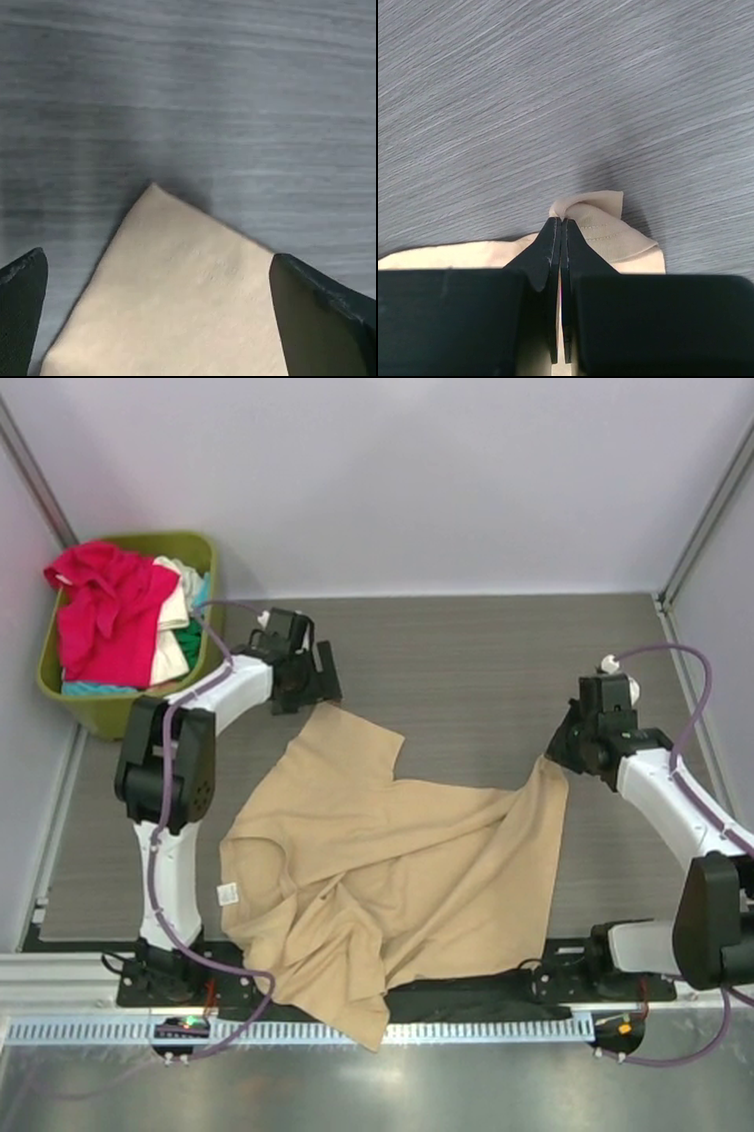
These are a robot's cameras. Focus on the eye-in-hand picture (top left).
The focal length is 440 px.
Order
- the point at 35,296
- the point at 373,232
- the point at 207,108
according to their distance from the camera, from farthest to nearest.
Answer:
the point at 373,232 → the point at 207,108 → the point at 35,296

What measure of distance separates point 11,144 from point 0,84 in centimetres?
1.9

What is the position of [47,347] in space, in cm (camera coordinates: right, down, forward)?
(-5.6, 6.3, 16.8)

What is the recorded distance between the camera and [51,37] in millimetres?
137

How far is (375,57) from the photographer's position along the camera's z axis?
0.580ft

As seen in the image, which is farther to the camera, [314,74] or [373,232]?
[373,232]

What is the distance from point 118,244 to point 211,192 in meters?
0.041

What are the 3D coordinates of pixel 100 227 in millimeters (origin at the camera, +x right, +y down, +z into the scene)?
(-32, 15, 161)

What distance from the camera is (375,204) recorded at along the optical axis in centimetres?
19.9

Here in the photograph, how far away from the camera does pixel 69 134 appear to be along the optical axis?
14.8 centimetres

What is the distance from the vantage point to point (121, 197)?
6.30 inches

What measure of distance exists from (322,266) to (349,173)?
1.74 inches

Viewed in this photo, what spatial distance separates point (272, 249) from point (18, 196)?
0.105 metres

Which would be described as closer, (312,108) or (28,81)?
(28,81)

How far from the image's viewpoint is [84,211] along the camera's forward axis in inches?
6.18

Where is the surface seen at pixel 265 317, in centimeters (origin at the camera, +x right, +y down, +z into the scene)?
(3.5, 5.9, 19.7)

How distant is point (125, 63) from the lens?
14.7 cm

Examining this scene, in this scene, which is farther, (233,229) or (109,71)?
(233,229)

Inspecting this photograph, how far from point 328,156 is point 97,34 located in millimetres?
104

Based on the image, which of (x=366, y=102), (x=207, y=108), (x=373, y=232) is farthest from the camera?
(x=373, y=232)

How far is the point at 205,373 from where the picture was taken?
196 mm

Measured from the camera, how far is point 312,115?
176 mm
